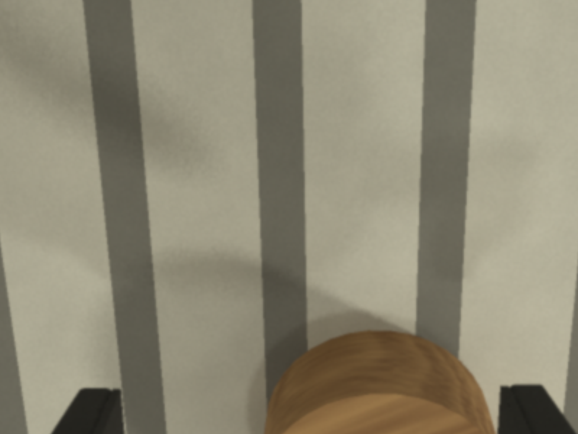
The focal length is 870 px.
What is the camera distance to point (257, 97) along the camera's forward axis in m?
0.193

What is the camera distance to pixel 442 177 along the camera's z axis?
19.7 centimetres

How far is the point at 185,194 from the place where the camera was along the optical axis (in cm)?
20.2

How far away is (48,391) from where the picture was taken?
221 millimetres

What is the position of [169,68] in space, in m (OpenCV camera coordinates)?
(-0.026, -0.033, 0.192)

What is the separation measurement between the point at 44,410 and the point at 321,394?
79 mm

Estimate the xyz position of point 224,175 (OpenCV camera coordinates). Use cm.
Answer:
(-1.5, -0.9, 20.0)

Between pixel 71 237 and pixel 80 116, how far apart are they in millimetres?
30

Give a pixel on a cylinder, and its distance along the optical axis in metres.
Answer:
(379, 421), 0.185 metres

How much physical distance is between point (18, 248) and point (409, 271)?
93mm

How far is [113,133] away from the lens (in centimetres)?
19.8

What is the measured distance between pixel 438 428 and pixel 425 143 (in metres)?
0.062

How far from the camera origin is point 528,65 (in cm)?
18.8

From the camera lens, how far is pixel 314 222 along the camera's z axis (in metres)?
0.202

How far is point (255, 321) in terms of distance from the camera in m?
0.211
